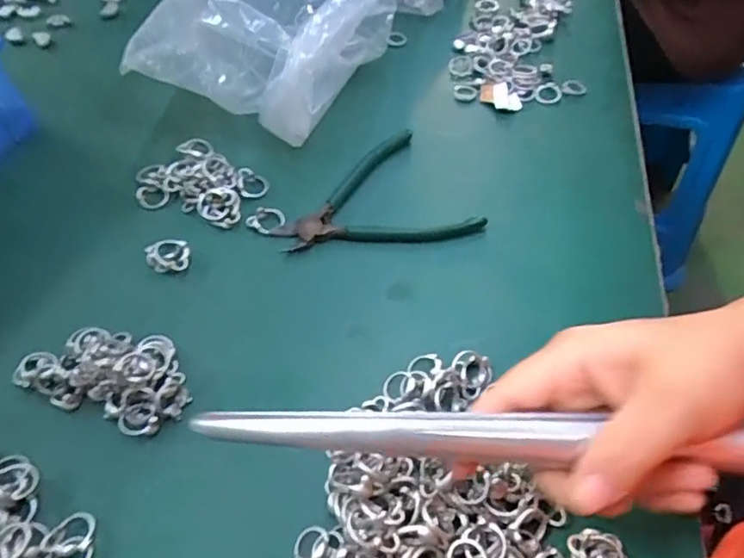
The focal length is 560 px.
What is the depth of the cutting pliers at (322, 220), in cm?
43.2
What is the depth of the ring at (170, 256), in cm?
40.4
